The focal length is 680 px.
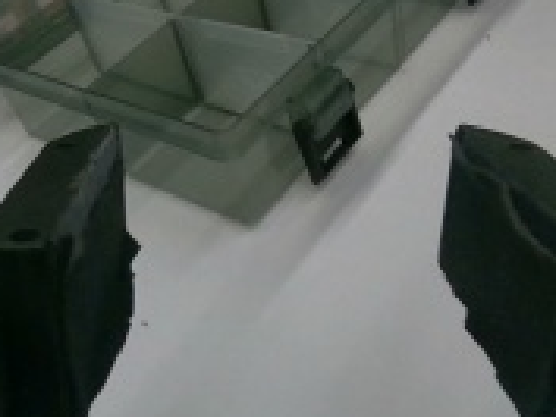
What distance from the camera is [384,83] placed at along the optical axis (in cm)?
26.4

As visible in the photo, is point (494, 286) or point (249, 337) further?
point (249, 337)

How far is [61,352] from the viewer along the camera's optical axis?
0.259 ft

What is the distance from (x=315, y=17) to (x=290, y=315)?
0.435 ft

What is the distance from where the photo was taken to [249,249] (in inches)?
8.56

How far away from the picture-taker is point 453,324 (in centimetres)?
18.5

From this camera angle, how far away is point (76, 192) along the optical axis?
0.286 feet

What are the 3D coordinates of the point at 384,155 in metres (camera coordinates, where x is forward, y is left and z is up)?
(0.237, -0.036, 0.018)

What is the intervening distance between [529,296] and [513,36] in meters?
0.211

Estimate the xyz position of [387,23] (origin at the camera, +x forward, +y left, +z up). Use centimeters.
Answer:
(24.8, -3.9, 6.7)

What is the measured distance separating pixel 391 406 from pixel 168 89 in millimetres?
146

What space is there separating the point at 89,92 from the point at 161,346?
0.089 meters

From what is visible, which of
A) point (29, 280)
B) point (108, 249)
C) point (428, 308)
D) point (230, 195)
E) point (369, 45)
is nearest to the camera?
point (29, 280)

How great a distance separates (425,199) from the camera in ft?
0.719

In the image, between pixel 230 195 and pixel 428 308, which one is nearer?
pixel 428 308

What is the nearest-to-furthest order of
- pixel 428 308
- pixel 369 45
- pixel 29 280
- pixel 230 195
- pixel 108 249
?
pixel 29 280 → pixel 108 249 → pixel 428 308 → pixel 230 195 → pixel 369 45

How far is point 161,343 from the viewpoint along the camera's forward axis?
0.197m

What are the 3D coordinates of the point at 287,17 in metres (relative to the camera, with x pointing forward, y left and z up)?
(0.283, -0.004, 0.080)

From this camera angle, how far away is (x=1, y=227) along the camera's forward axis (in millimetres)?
78

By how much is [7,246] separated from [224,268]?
0.462ft

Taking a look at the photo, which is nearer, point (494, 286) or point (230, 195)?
point (494, 286)

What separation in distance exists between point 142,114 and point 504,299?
14.4 centimetres

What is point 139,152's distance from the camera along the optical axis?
0.774 feet
